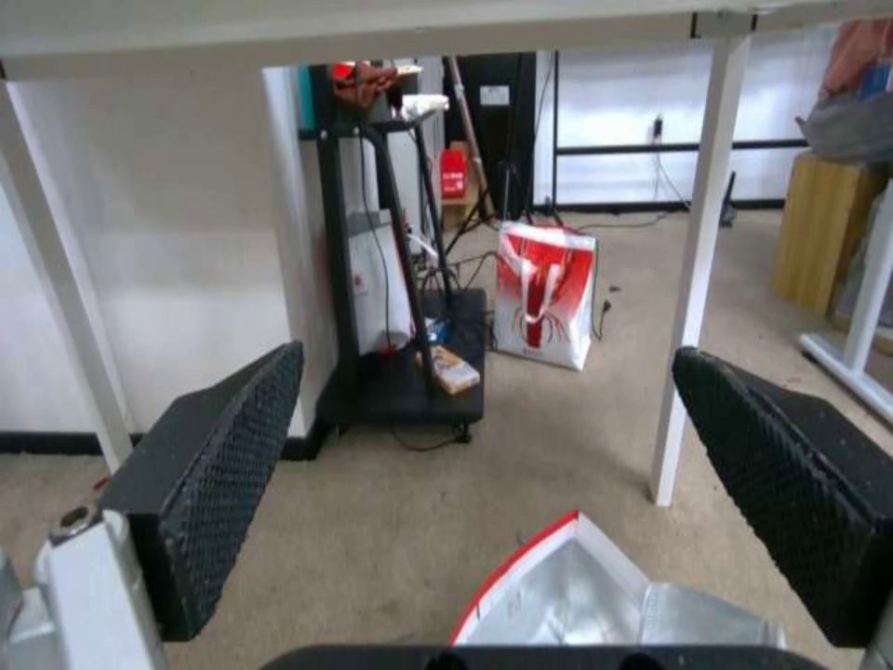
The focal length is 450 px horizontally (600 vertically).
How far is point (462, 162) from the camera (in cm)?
246.0
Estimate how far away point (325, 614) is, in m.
0.748
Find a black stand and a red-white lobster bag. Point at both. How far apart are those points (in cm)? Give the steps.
Black stand: pixel (373, 387), depth ≈ 114.9 cm
Red-white lobster bag: pixel (547, 266), depth ≈ 127.8 cm
Difference across the image ≈ 53.1 cm
Depth difference = 127.8 - 114.9 = 12.9 cm
Total distance = sqrt(difference across the image^2 + depth difference^2) = sqrt(53.1^2 + 12.9^2) = 54.6 cm
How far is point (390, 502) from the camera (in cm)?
94.5
